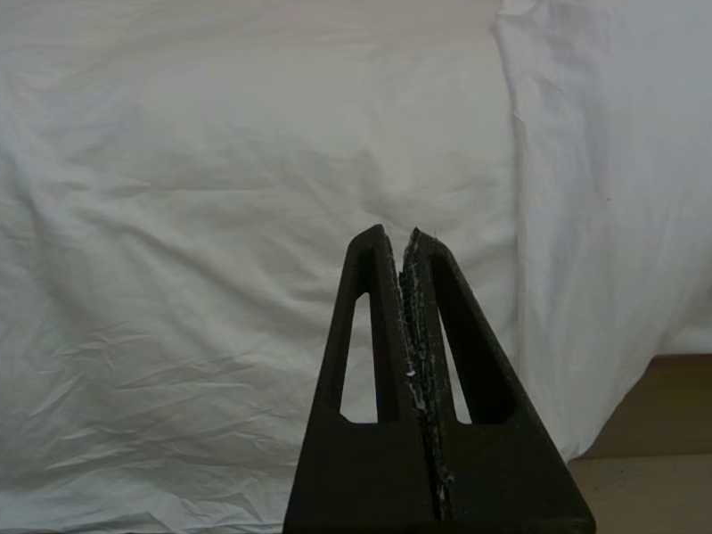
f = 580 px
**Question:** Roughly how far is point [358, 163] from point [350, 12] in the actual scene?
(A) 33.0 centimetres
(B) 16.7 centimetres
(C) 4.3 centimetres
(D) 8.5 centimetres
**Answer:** A

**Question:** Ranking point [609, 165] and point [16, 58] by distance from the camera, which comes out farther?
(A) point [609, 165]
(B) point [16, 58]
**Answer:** B

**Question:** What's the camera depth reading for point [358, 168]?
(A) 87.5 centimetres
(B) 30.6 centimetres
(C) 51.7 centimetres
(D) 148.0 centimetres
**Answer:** C

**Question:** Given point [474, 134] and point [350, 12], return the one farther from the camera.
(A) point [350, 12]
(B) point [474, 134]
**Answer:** A

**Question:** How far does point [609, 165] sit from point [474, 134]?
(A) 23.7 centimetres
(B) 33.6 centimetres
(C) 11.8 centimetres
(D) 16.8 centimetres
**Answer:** C

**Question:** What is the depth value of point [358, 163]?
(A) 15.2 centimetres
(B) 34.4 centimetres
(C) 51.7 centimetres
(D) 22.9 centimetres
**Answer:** C

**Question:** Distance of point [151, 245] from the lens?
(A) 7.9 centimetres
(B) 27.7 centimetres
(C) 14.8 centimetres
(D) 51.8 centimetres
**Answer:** D

